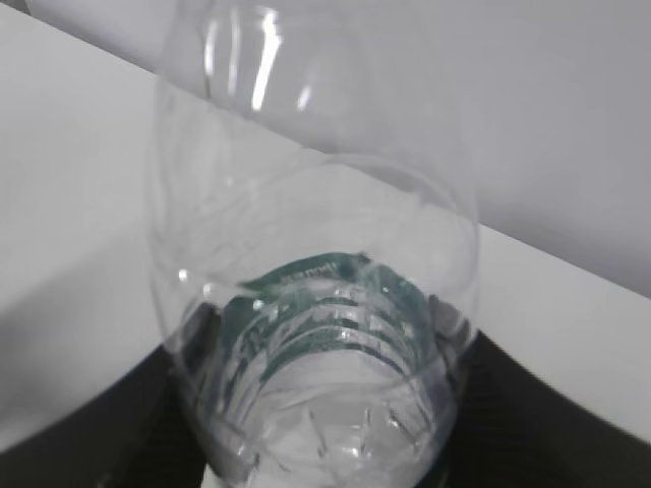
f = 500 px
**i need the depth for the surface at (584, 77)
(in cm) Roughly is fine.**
Approx. 28cm

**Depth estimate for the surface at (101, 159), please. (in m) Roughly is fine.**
Approx. 0.40m

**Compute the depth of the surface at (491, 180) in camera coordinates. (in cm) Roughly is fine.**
Approx. 36cm

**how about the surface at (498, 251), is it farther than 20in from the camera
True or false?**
False

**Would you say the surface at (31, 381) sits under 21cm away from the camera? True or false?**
False

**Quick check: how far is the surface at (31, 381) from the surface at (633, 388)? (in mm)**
Approx. 315mm

